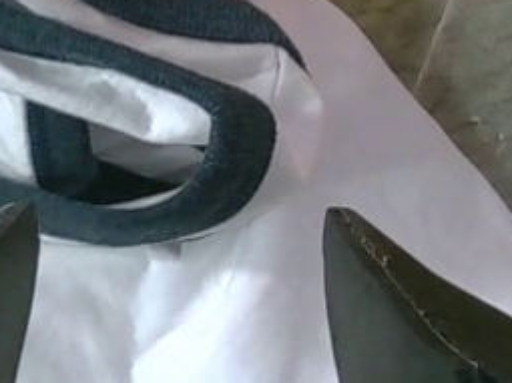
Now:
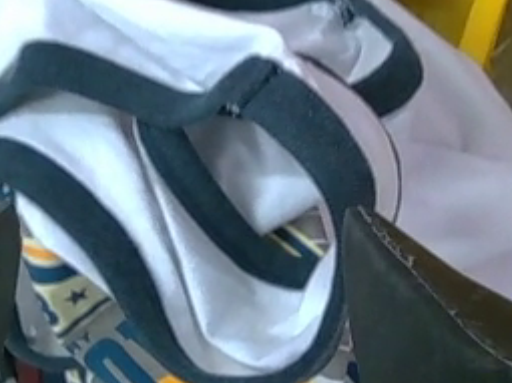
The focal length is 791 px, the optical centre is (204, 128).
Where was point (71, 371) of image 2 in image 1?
out of view
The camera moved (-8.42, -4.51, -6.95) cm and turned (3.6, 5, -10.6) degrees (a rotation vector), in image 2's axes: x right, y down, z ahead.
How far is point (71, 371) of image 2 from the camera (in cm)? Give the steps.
Match in image 1: out of view, so can't triangulate
Estimated depth ≈ 31.5 cm
